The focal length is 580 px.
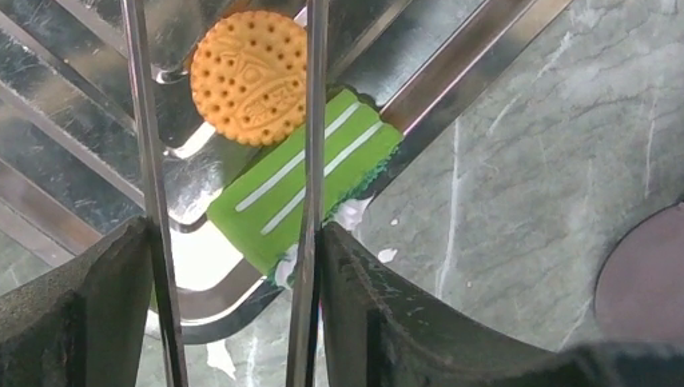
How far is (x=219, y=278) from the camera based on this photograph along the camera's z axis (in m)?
0.241

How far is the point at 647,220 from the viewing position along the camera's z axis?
0.252 m

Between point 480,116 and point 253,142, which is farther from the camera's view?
point 480,116

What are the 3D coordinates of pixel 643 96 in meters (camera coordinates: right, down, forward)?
(0.114, -0.037, 0.236)

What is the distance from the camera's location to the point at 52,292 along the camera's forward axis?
0.089 meters

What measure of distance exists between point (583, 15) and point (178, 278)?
0.616 ft

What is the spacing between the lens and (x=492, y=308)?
0.862 ft

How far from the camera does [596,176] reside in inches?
9.68

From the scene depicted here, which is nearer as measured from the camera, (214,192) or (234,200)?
(234,200)

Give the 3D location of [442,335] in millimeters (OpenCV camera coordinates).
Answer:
(13, 19, 81)

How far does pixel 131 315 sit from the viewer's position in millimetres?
116

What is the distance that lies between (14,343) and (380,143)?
0.523ft

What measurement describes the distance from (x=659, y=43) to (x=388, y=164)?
109 millimetres

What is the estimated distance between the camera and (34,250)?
223 millimetres

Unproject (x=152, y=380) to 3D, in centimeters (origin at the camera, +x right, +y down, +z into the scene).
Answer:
(-8.7, 8.6, 25.8)

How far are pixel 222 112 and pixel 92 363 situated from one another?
0.425ft

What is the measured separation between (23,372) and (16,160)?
0.594 feet

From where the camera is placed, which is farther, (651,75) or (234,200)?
(651,75)

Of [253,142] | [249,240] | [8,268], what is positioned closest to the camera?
[249,240]

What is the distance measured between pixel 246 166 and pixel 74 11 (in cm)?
8.7

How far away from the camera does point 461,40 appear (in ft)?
0.716

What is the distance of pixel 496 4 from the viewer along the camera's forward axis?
0.215 meters

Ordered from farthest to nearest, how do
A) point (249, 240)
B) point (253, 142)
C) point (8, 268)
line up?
point (8, 268) → point (253, 142) → point (249, 240)
